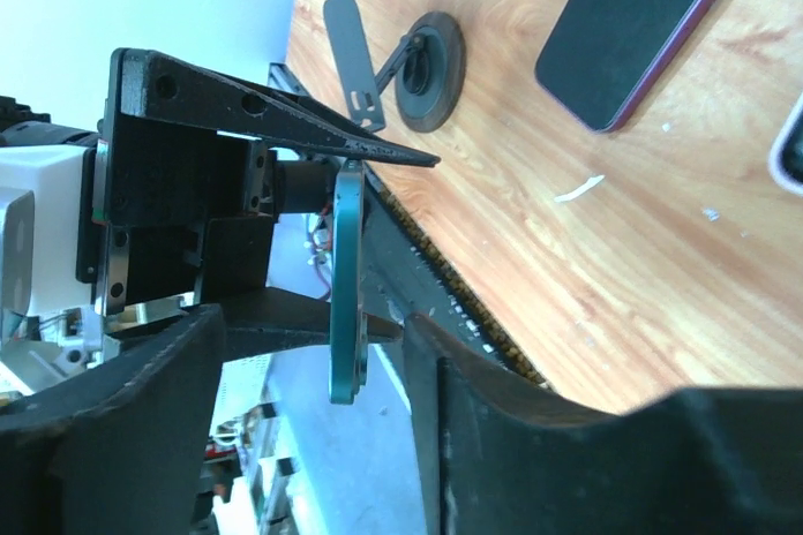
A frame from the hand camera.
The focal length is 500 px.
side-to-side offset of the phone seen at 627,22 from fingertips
About 15.1cm to the right.

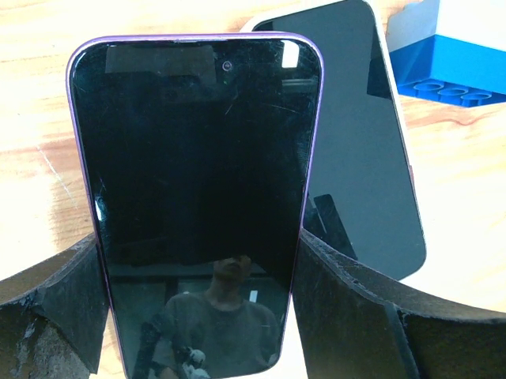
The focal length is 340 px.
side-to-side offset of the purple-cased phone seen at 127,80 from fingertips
About 1.9cm to the left.

